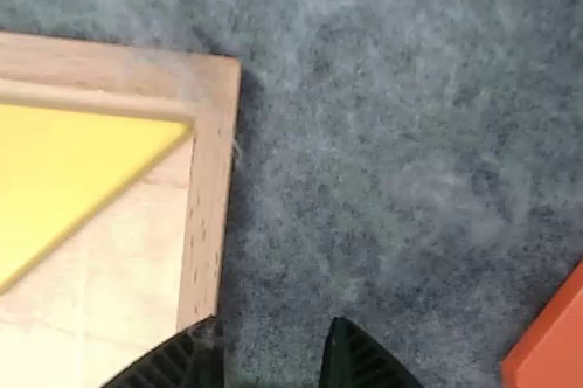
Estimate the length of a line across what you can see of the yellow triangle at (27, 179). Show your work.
Actual size ≈ 4.3 cm
Edges: (17, 277), (35, 106)
Apparent size = √((35 − 17)² + (277 − 106)²) = 172 px
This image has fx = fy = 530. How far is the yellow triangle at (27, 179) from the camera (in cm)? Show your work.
Depth = focal length × actual size / apparent size = 530 × 4.3 / 172 = 13.2 cm
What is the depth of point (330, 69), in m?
0.133
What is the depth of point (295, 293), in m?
0.143
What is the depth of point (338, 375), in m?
0.111
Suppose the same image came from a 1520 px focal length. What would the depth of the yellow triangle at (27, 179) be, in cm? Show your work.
Depth = focal length × actual size / apparent size = 1520 × 4.3 / 172 = 38.0 cm
